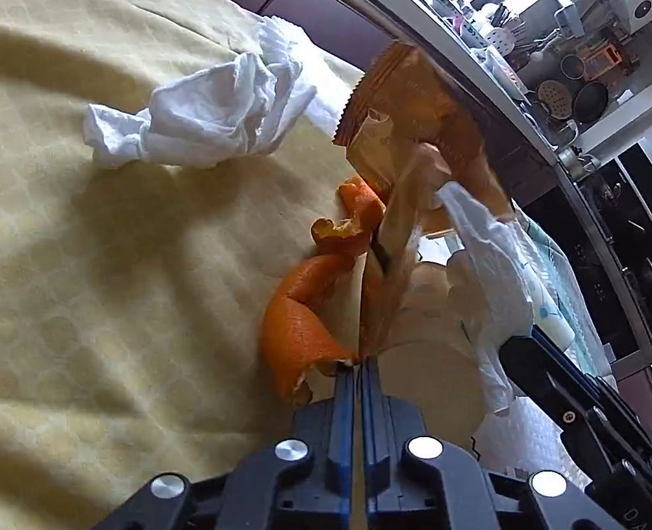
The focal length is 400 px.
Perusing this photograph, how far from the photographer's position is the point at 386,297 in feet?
0.44

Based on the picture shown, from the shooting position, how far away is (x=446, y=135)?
0.14m

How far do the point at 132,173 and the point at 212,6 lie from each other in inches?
7.51

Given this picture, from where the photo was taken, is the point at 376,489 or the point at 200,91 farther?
the point at 200,91

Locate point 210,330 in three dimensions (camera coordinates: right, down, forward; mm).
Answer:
(-39, 22, 129)

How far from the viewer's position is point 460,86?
2.646 feet

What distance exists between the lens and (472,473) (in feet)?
0.21

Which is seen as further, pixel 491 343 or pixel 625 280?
pixel 625 280

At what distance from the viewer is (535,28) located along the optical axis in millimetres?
1323

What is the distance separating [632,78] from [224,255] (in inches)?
94.09

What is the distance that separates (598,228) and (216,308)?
5.385ft

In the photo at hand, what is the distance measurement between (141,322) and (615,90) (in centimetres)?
236.7

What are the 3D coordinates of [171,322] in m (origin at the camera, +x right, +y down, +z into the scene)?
(-0.049, 0.018, 0.120)

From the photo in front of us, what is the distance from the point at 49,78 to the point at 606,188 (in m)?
1.93

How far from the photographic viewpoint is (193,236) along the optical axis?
0.14m

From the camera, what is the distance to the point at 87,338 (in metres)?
0.10

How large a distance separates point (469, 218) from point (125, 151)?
0.377 feet

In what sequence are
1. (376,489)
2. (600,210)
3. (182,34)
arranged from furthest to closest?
(600,210)
(182,34)
(376,489)

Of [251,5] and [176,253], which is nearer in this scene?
[176,253]

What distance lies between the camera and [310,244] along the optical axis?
0.19m

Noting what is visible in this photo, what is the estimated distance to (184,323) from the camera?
12.3 cm

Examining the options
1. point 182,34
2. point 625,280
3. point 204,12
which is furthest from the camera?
point 625,280

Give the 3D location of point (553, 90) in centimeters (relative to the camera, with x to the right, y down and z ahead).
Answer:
(114.3, -89.9, 166.1)
